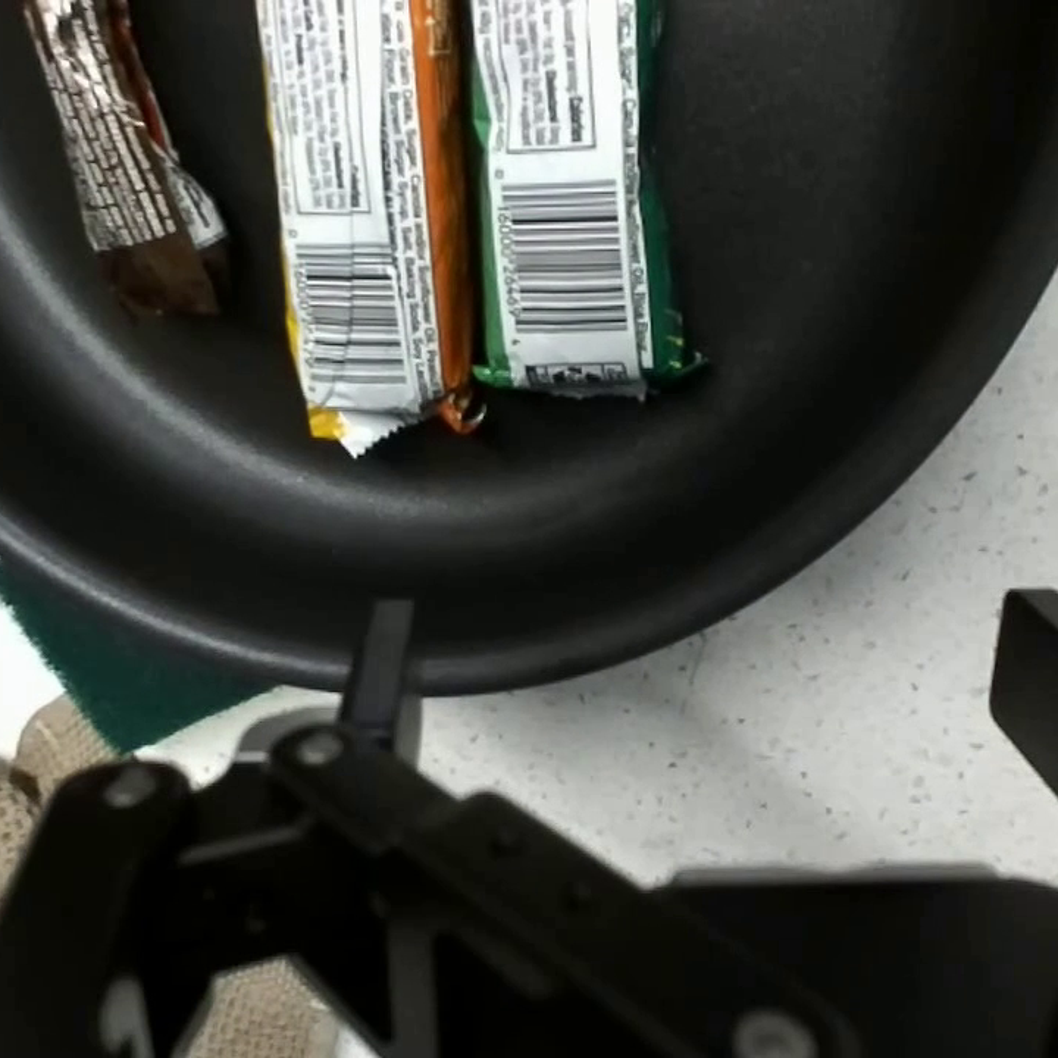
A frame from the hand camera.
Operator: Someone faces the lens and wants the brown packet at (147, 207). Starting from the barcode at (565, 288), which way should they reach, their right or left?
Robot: right
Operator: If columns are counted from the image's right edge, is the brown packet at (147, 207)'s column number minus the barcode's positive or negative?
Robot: positive
